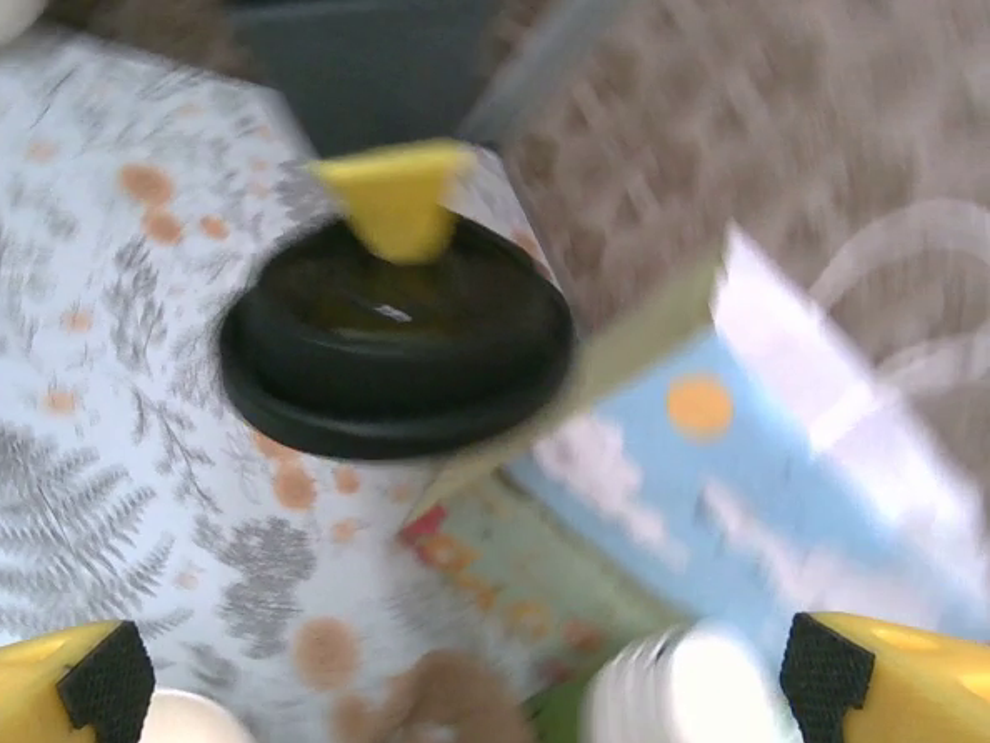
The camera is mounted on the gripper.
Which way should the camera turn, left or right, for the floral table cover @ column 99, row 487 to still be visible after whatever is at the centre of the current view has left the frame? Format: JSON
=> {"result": "left"}
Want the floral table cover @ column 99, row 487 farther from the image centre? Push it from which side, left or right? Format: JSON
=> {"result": "right"}
